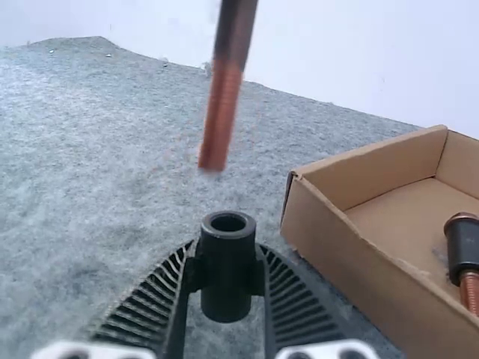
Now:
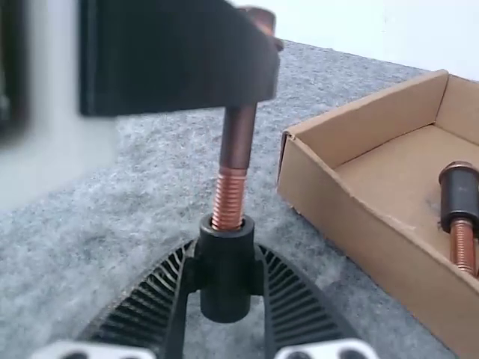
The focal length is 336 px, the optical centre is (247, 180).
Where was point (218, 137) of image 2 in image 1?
[220, 177]
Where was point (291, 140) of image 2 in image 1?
[297, 180]
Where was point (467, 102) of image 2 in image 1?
[467, 156]
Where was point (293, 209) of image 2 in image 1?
[296, 252]
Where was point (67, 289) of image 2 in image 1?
[51, 325]
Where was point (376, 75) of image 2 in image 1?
[376, 129]
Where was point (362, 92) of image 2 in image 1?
[362, 143]
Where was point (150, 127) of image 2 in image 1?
[153, 164]
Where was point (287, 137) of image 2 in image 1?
[294, 177]
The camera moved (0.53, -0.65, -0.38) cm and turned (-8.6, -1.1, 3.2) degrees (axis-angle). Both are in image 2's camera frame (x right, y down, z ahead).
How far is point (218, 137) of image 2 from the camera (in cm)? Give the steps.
Same point in image 1: (220, 177)
Lens distortion: small
With the camera's turn undone = (220, 177) rotated by (8.6, 1.1, -3.2) degrees = (225, 128)
Shift in y = 128 - 137 = -9 px, too small to triangulate
Depth by eye ≈ 24.2 cm
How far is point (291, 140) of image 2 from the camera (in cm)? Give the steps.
Same point in image 1: (297, 180)
Lens distortion: small
With the camera's turn undone = (297, 180) rotated by (8.6, 1.1, -3.2) degrees = (303, 126)
Shift in y = 126 - 140 = -14 px
Pixels from centre = 126 - 180 = -54 px
Depth = (focal length * move down - pixels from centre * move ahead) / shift = (336 * (-0.65) - (-54) * (-0.38)) / (-14) = (-218.4 - 20.52) / (-14) = -238.92 / (-14) = 17.1 cm
